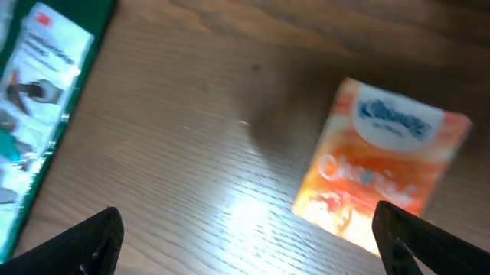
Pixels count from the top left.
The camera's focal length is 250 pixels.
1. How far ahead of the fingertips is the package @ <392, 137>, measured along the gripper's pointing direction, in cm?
2.8 cm.
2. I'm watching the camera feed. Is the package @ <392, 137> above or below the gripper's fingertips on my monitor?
Above.
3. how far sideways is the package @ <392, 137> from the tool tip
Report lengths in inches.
Right: 2.6 in.
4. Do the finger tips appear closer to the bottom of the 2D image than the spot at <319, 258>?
No.
